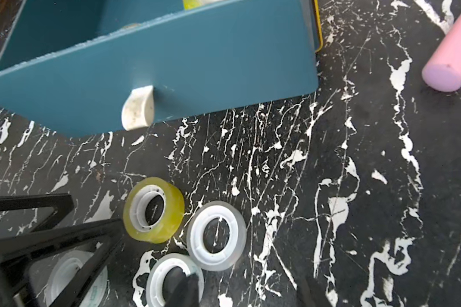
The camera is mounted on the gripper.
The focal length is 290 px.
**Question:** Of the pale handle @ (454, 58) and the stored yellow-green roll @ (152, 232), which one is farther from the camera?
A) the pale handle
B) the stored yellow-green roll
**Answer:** B

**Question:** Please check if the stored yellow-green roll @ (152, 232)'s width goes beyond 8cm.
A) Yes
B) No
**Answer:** B

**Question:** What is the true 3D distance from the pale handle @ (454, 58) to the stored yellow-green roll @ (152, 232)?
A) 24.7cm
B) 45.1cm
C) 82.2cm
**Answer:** A

